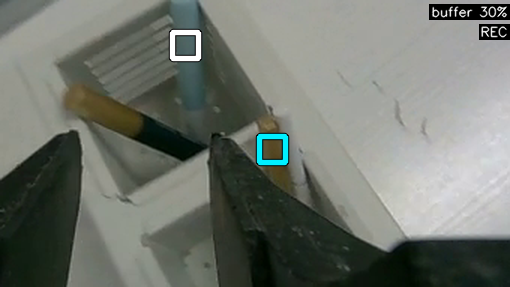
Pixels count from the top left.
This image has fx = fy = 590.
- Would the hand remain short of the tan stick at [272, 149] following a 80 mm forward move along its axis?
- no
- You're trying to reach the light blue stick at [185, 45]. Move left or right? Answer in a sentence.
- For alignment with the light blue stick at [185, 45], the direction of travel is right.
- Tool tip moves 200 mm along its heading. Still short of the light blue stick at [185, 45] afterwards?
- no
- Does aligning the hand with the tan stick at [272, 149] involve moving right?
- yes
